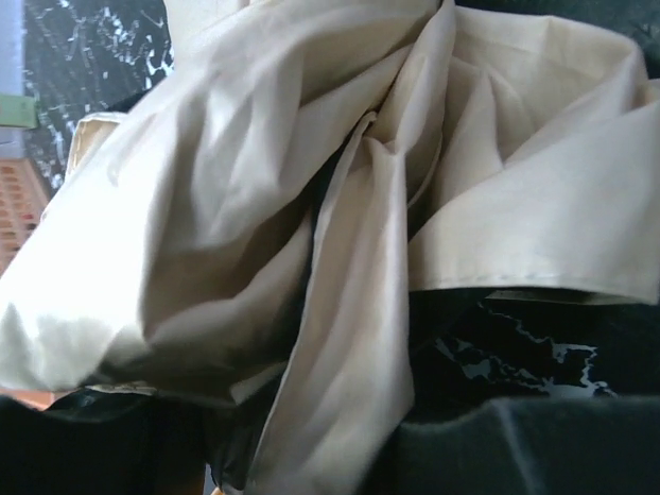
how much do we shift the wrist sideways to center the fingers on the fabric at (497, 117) right 0.048 m
